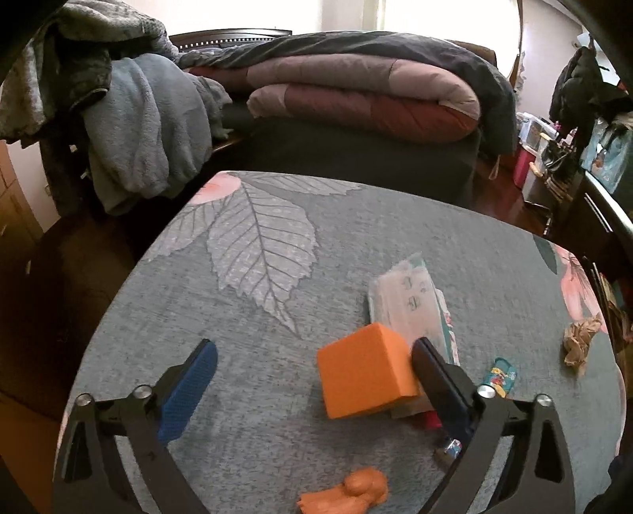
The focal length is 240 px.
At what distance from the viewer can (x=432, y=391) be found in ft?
0.26

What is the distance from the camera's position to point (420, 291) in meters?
0.13

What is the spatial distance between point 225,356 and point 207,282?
0.203 ft

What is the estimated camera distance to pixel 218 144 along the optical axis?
1.754ft

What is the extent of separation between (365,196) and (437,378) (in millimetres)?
208

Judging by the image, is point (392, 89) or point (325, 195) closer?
point (325, 195)

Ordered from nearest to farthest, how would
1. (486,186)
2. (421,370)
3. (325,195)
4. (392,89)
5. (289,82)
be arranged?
(421,370)
(325,195)
(392,89)
(289,82)
(486,186)

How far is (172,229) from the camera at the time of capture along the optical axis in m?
0.21

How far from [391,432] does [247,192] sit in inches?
9.92

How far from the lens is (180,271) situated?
174mm

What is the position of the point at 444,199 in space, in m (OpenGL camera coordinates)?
(0.260, 0.142, -0.412)

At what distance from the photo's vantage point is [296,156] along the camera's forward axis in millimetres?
551

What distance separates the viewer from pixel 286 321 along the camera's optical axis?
15.1 centimetres

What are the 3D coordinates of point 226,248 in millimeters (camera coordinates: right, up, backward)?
(-71, 19, -191)

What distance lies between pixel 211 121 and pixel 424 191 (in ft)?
1.66

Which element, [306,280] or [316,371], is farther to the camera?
[306,280]

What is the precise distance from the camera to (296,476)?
0.09 meters
